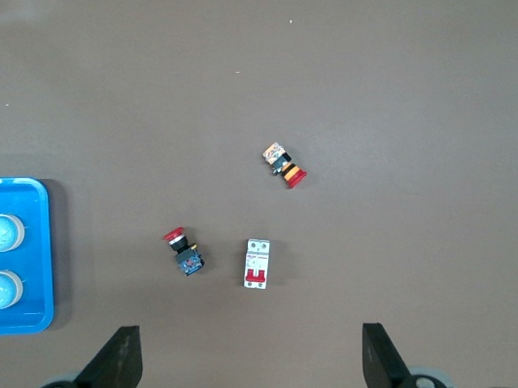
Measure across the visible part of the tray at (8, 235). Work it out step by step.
Real size ≈ 26.1 cm
Edges: (8, 178), (8, 334)
Apparent size = 334 - 178 = 156 px
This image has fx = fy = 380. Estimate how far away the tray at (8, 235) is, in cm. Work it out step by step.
Distance = focal length * real size / apparent size = 380 * 26.1 / 156 = 63.6 cm
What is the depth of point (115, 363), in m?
0.125
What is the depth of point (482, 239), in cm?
65.8
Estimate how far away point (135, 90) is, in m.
0.647
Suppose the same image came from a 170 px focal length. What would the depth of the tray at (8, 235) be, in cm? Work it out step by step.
Distance = focal length * real size / apparent size = 170 * 26.1 / 156 = 28.4 cm
